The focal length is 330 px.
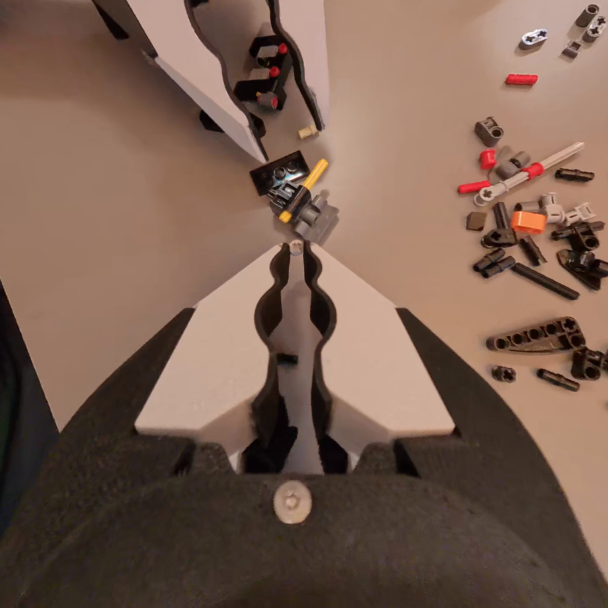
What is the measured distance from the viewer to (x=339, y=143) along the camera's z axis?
18.3cm

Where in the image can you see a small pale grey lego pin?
(295, 247)

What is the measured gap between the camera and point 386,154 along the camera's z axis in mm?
180

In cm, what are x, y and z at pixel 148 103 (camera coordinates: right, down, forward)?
(-9.9, -12.9, 19.4)

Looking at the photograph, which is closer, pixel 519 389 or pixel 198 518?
pixel 198 518

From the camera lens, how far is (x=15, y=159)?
19.6cm

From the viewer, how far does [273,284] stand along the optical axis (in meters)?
0.10

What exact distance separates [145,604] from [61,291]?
7.48 inches

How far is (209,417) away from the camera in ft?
0.22

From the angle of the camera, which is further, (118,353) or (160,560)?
(118,353)

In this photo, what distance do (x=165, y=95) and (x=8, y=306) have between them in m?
0.20

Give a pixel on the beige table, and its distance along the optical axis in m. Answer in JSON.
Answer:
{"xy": [119, 183], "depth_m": 0.189}

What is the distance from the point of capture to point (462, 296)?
16.9 cm

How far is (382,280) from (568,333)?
0.09 m

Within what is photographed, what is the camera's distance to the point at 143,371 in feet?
0.25

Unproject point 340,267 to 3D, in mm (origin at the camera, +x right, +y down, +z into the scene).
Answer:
(13, -14, 113)

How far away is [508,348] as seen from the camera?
0.16 metres

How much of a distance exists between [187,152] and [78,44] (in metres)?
0.12
